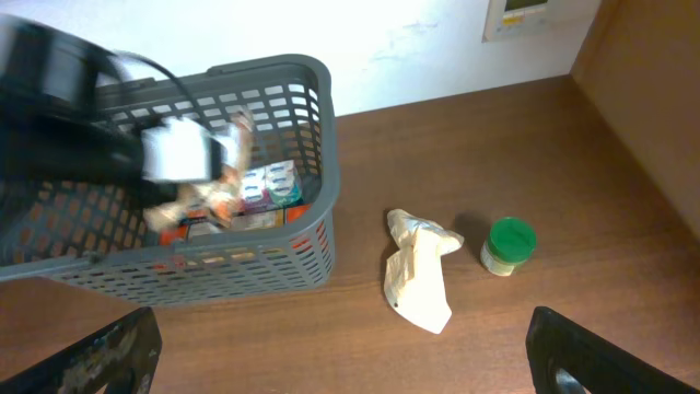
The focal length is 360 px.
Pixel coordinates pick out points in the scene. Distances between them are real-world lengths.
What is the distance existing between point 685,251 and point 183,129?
755 mm

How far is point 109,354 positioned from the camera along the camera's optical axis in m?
0.07

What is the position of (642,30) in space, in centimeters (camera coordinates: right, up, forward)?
(51.3, 28.7, 60.9)

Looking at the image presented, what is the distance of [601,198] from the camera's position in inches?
24.97

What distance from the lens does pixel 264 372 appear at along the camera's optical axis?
0.54 meters

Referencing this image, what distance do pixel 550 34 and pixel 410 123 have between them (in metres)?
0.33

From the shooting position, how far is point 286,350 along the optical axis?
0.56m

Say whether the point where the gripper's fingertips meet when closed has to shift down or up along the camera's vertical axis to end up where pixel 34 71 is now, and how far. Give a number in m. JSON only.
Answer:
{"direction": "up", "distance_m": 0.123}

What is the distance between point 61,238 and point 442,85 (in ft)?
2.48

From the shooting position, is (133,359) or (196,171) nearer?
(133,359)

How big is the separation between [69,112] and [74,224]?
1.085 feet

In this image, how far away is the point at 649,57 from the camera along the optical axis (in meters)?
0.61

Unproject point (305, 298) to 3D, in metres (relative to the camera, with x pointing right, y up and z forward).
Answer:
(-0.069, -0.173, 0.601)

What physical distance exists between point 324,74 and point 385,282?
336 millimetres

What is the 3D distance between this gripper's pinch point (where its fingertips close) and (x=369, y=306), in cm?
50.7

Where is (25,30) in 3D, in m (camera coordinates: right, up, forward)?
(-0.227, 0.118, 0.250)

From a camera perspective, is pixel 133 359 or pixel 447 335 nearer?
pixel 133 359

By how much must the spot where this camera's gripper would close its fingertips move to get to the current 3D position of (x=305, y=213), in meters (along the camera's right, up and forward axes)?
(-0.042, 0.016, 0.270)

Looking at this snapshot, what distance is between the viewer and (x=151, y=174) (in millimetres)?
344

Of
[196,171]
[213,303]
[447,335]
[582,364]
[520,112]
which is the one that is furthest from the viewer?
[520,112]

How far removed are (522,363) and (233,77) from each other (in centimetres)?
59.0

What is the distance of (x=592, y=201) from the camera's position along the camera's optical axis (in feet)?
2.08

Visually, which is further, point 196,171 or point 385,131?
point 385,131

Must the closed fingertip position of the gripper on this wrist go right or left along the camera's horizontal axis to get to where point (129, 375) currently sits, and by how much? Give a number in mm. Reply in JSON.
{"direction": "left", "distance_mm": 50}

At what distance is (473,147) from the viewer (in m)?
0.73

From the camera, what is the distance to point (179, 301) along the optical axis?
0.57 meters

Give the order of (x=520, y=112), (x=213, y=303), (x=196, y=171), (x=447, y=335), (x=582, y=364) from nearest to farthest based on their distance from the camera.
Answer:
(x=582, y=364), (x=196, y=171), (x=447, y=335), (x=213, y=303), (x=520, y=112)
